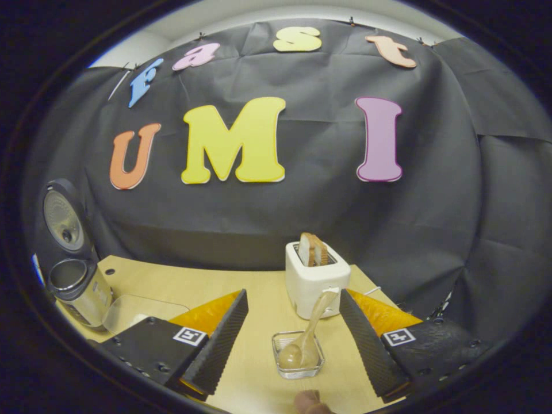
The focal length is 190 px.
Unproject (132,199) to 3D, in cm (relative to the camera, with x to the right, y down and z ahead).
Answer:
(-60.0, -5.5, 61.6)

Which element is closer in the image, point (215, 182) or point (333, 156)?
point (333, 156)

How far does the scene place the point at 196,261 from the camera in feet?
2.12

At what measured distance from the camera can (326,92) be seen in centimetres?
47.7

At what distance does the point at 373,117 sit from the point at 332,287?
525 mm

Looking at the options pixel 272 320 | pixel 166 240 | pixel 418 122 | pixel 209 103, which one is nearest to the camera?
pixel 272 320

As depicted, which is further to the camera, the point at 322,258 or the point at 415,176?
the point at 415,176

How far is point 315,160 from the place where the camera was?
1.666ft

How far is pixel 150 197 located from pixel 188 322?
0.69m

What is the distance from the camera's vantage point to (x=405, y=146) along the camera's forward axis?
45.5 centimetres

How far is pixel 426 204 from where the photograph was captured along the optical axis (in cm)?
48.2

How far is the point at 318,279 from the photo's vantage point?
0.33 metres

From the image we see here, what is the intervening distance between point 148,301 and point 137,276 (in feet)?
0.65

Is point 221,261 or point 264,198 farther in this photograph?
point 221,261

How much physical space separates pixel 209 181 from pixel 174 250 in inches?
13.23

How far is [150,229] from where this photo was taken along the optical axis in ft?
2.05

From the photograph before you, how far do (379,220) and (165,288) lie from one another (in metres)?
0.75

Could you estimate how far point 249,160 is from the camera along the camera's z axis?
0.54m

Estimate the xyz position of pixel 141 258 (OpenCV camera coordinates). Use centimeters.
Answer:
(-63.4, 24.7, 68.1)

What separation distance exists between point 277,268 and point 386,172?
504mm

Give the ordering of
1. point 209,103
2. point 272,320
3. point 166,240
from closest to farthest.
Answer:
point 272,320
point 209,103
point 166,240

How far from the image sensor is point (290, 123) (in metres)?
0.50

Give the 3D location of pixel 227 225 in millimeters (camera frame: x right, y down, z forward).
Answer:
(-152, 62, 585)
